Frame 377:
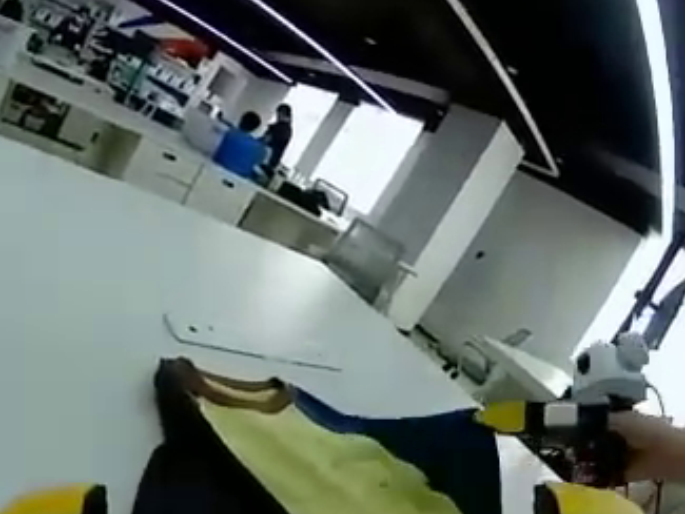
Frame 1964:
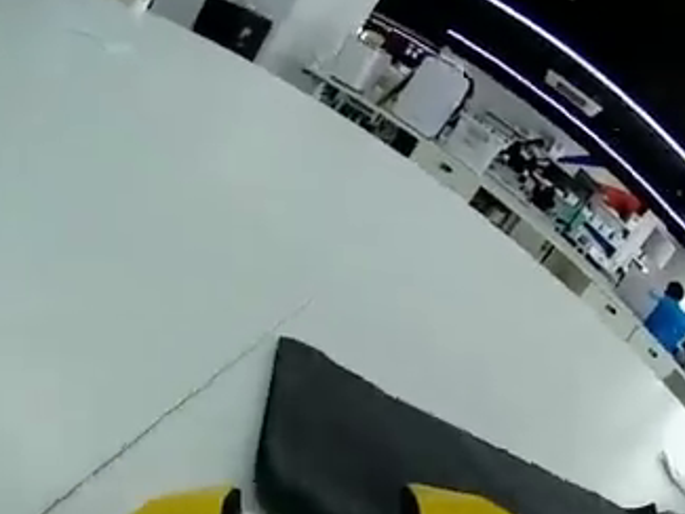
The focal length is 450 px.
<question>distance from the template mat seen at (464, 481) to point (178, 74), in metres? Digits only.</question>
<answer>0.56</answer>
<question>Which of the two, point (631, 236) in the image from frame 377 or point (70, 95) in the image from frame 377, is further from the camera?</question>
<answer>point (631, 236) in the image from frame 377</answer>
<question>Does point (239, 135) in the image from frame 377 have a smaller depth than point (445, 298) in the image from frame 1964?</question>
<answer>No.</answer>
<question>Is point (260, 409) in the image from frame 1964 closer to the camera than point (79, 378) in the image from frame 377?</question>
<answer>Yes.</answer>
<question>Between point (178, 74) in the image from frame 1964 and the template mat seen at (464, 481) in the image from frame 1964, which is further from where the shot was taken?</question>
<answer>point (178, 74) in the image from frame 1964</answer>
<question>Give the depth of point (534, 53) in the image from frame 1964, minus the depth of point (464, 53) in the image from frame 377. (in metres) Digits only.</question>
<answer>1.36</answer>
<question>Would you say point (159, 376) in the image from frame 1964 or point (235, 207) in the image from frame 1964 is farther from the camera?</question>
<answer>point (235, 207) in the image from frame 1964</answer>
